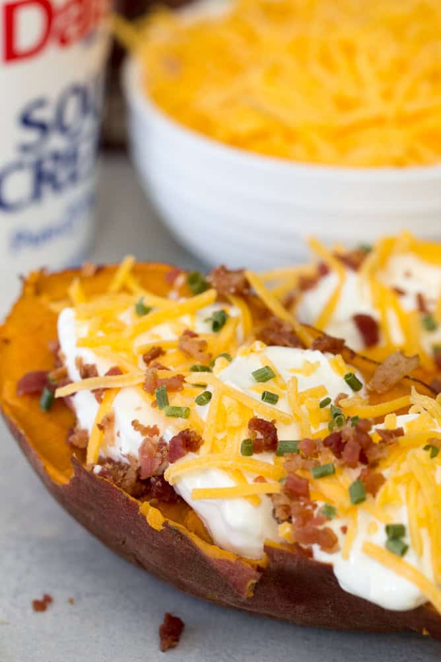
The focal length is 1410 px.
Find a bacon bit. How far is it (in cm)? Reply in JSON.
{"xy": [392, 371], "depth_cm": 33.7}
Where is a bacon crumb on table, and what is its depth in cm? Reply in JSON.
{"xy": [169, 631], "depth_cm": 33.7}
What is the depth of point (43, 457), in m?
0.34
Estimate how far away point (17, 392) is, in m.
0.35
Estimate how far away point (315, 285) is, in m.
0.39
